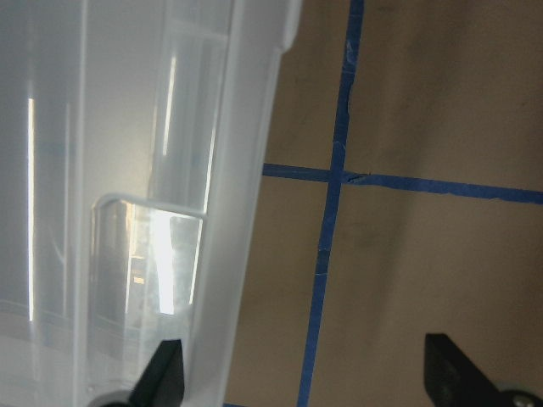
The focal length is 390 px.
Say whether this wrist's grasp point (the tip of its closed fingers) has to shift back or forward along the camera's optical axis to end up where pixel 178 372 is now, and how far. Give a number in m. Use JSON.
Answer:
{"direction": "back", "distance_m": 0.022}

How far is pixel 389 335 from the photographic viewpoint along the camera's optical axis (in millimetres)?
339

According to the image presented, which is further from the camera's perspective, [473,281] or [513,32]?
[473,281]

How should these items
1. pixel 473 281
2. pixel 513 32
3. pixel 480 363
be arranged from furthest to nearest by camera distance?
pixel 480 363 → pixel 473 281 → pixel 513 32

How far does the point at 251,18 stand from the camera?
26.8cm

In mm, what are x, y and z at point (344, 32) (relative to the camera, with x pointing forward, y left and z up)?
(273, -48, 117)

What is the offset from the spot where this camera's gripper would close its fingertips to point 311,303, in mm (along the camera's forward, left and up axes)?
(177, -19, -28)

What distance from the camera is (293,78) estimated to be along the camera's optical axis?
28.5 cm

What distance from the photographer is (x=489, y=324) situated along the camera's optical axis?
1.074ft

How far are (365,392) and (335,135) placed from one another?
0.776 feet

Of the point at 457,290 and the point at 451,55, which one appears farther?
the point at 457,290

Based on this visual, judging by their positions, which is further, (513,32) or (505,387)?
(505,387)

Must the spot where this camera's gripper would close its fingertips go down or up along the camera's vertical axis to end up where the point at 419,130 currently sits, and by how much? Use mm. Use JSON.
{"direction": "up", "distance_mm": 112}

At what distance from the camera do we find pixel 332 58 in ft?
0.913

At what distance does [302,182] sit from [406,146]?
82 mm

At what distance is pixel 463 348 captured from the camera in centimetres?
33.6

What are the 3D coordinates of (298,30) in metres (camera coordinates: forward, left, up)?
(0.275, -0.015, 0.119)

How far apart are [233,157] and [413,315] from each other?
0.200 metres

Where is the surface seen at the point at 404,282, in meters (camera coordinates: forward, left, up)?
(0.323, -0.105, -0.068)

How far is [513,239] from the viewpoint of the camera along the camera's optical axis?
30.4cm

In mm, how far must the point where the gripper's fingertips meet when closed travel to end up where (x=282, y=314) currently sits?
187

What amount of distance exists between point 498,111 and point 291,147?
0.150 m

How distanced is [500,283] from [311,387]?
18.7cm

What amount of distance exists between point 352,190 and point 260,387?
20.7cm

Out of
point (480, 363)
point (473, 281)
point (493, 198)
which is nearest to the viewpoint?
point (493, 198)

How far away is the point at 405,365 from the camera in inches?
13.62

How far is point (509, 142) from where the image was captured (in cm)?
28.4
